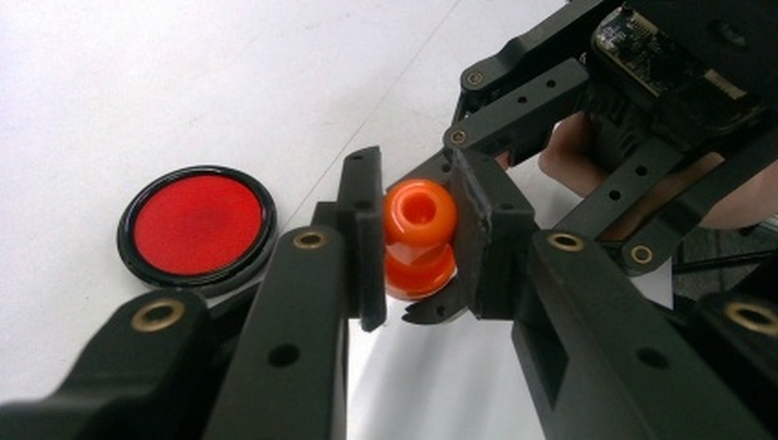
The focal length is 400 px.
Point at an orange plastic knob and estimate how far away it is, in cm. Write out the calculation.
Position in the image: (419, 208)
Edges: (420, 180), (420, 297)
Size in the image = 297 - 180 = 117 px
Physical size: about 3.2 cm
Distance = focal length * physical size / size in the image = 400 * 3.2 / 117 = 10.9 cm
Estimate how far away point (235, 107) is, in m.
0.247
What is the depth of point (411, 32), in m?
0.326
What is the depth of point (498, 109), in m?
0.129
